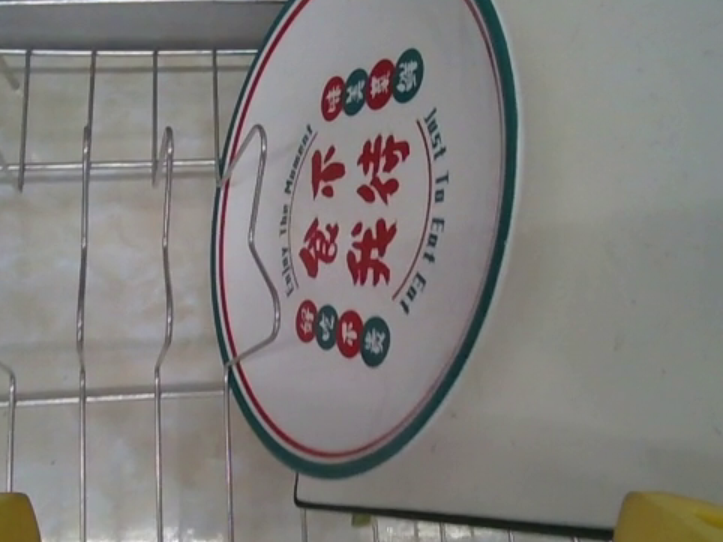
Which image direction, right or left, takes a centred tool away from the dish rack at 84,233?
right
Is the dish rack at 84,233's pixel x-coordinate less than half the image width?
yes
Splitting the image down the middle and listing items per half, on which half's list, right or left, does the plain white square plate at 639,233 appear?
right
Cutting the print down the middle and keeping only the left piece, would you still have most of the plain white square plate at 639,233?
no
